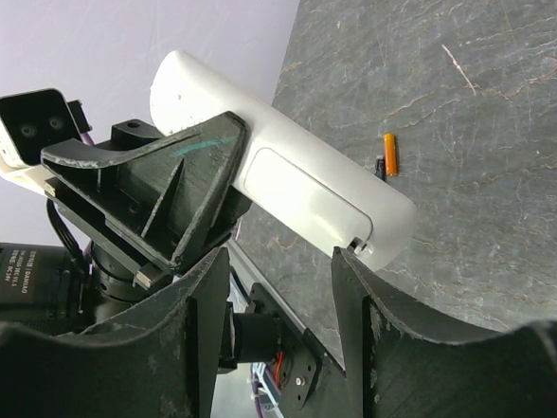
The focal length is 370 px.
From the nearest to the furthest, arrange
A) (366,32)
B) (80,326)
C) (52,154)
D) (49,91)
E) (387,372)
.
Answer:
(387,372) < (52,154) < (49,91) < (80,326) < (366,32)

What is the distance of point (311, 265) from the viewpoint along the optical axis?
0.467m

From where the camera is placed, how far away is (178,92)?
0.171 meters

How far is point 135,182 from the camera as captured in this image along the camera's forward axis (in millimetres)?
197

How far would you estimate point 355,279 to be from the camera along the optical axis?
0.107 metres

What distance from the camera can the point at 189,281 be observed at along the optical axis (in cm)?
10.6

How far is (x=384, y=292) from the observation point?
9.6cm

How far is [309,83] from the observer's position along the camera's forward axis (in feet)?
1.783

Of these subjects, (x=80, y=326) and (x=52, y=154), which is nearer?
(x=52, y=154)

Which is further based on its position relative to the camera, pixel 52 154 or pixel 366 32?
pixel 366 32

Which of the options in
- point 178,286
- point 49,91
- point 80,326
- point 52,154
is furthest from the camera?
point 80,326

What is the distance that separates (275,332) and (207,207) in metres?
0.341

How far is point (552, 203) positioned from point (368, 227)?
0.539 ft

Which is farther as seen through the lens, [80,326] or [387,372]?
[80,326]

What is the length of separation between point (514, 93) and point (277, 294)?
1.232ft

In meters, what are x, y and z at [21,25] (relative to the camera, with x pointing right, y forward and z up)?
(-0.367, 0.530, 0.262)

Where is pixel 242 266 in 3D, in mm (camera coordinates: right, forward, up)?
(-63, 647, -101)

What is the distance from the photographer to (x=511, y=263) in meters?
0.253

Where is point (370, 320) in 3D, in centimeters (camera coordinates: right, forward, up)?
(2.2, 8.7, -2.6)

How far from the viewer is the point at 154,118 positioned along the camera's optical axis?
0.189 m

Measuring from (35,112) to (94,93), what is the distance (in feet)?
1.354

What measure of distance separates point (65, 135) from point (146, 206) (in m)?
0.093

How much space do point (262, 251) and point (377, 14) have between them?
0.365 meters
